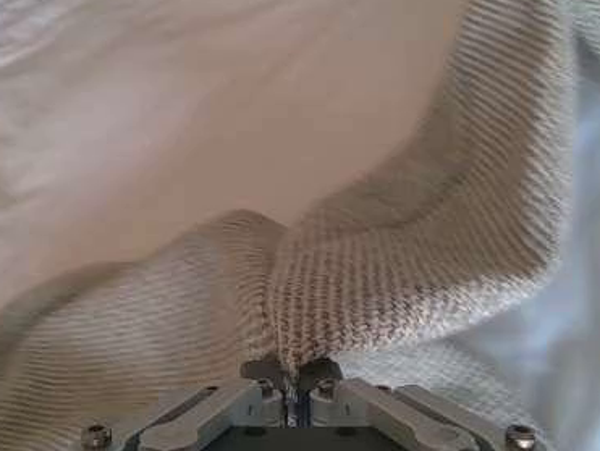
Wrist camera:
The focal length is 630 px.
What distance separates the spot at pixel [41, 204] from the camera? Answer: About 67.6 centimetres
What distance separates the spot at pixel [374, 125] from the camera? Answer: About 49.5 centimetres
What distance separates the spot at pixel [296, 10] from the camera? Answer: About 64.5 centimetres
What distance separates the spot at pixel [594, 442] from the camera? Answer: About 30.5 centimetres
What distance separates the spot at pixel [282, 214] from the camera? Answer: About 48.5 centimetres
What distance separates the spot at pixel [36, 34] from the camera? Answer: About 103.2 centimetres
